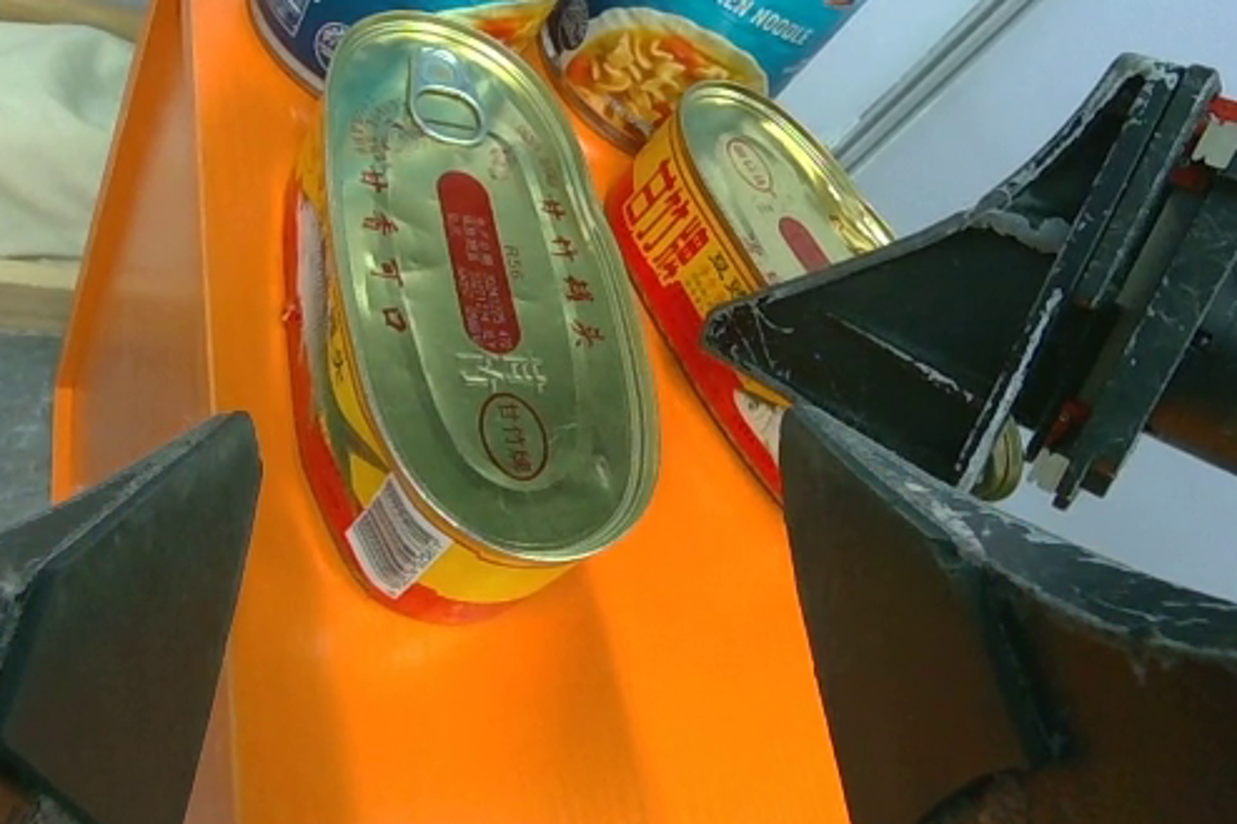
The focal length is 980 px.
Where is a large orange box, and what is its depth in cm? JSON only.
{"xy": [609, 740], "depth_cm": 21.1}
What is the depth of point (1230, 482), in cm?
76.8
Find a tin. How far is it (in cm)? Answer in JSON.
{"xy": [472, 386], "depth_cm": 19.6}
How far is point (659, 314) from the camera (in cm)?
28.8
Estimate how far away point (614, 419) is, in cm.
20.7
